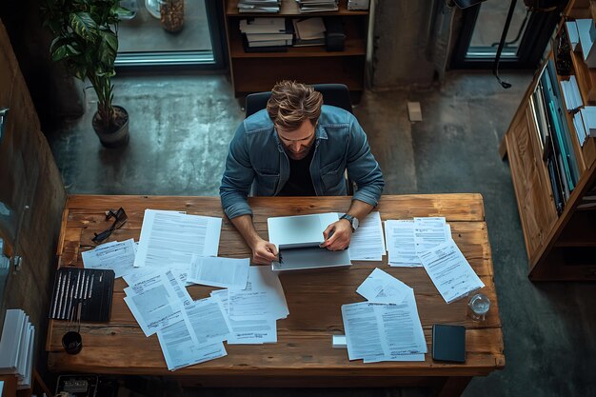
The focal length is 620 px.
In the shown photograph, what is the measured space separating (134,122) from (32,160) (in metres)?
1.47

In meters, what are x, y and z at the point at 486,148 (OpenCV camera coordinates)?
(1.18, -0.31, 3.93)

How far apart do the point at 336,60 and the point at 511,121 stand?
1170 millimetres

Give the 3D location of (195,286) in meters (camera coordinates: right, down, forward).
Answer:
(-0.40, 0.34, 2.45)

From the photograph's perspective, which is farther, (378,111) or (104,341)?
(378,111)

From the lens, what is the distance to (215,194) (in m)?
3.68

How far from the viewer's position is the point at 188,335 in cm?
234

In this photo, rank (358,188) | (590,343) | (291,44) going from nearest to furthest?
(358,188) → (590,343) → (291,44)

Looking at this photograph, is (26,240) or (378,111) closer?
(26,240)

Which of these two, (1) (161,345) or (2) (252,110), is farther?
(2) (252,110)

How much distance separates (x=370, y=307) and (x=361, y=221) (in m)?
0.39

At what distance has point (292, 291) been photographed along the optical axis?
7.97 feet

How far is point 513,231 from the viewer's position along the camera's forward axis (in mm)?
3584

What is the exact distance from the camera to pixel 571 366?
10.3 feet

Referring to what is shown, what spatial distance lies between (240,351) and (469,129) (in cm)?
239

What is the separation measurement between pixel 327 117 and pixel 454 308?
923mm

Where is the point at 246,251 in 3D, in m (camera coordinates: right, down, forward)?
(-0.21, 0.22, 2.53)

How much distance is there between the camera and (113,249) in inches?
99.7

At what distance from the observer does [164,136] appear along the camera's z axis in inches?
157

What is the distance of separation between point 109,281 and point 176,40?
2.27 metres

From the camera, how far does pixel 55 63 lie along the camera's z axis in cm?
378

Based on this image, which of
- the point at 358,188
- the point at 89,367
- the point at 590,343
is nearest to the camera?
the point at 89,367

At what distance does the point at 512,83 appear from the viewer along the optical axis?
4211 millimetres
